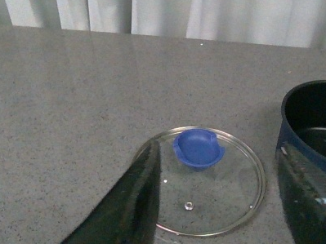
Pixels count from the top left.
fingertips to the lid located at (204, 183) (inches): 12.1
